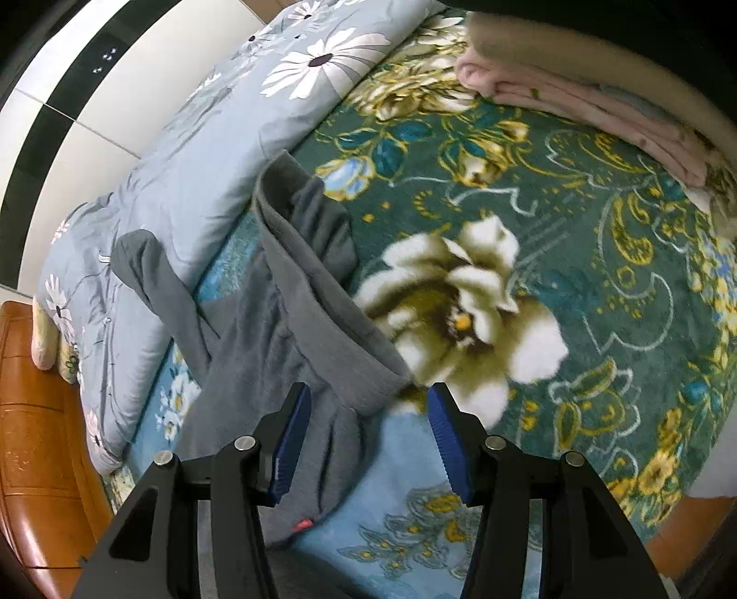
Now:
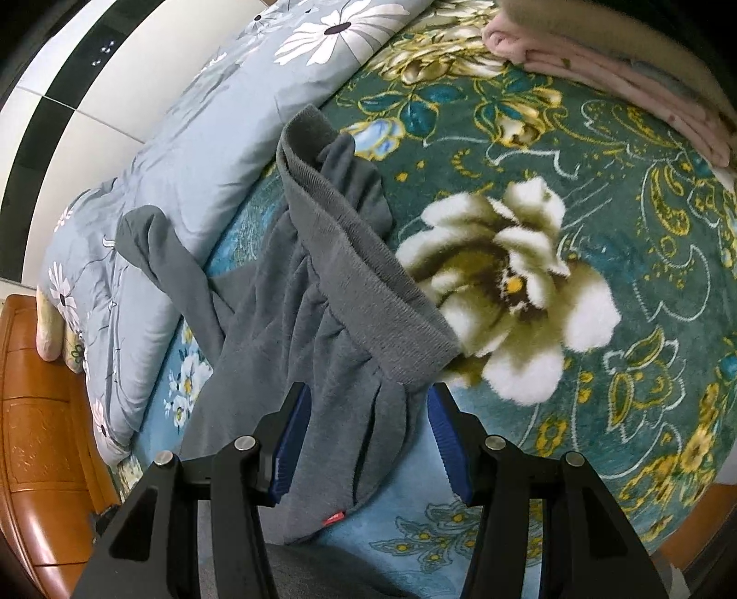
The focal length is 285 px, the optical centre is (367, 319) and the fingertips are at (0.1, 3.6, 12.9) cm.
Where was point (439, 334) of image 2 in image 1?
[386, 369]
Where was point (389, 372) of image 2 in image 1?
[343, 400]
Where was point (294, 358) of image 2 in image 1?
[267, 383]
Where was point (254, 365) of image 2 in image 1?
[236, 387]
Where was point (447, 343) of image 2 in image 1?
[393, 377]
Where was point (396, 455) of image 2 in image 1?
[354, 470]
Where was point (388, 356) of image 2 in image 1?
[343, 386]
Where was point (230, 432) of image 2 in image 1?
[215, 446]
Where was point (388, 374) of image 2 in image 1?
[343, 402]
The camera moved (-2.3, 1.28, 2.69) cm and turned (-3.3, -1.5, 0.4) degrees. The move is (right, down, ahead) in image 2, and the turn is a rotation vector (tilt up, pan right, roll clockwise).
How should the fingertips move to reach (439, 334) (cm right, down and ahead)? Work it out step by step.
Same point in image 1: (386, 369)
Lens distortion: small
With the camera's turn undone = (386, 369) rotated by (3.3, 1.5, -0.4) degrees = (394, 352)
Shift in x = 394 - 439 = -45 px
Pixels from centre = 394 - 367 = 27 px
Depth = (focal length * move right - pixels from centre * move ahead) / shift = (285 * (-2.3) - 27 * 2.69) / (-45) = (-655.5 - 72.63) / (-45) = -728.13 / (-45) = 16.2 cm
Right of the camera = (x - centre x) * depth / focal length = (439 - 367) * 16.2 / 285 = 4.1 cm
Down from the camera = (y - centre y) * depth / focal length = (334 - 319) * 16.2 / 285 = 0.9 cm
From the fingertips = (right, down, depth) - fingertips = (4.1, 0.9, 16.2) - (0.1, 3.6, 12.9) = (4.0, -2.7, 3.3) cm
If I closed now, would that point be between the fingertips? no
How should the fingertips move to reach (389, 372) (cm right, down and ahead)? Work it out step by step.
Same point in image 1: (343, 400)
Lens distortion: small
With the camera's turn undone = (343, 400) rotated by (3.3, 1.5, -0.4) degrees = (351, 383)
Shift in x = 351 - 389 = -38 px
Pixels from centre = 351 - 367 = -16 px
Depth = (focal length * move right - pixels from centre * move ahead) / shift = (285 * (-2.3) - (-16) * 2.69) / (-38) = (-655.5 - (-43.04)) / (-38) = -612.46 / (-38) = 16.1 cm
Right of the camera = (x - centre x) * depth / focal length = (389 - 367) * 16.1 / 285 = 1.2 cm
Down from the camera = (y - centre y) * depth / focal length = (372 - 319) * 16.1 / 285 = 3.0 cm
From the fingertips = (right, down, depth) - fingertips = (1.2, 3.0, 16.1) - (0.1, 3.6, 12.9) = (1.1, -0.6, 3.2) cm
If I closed now, would that point be between the fingertips? no
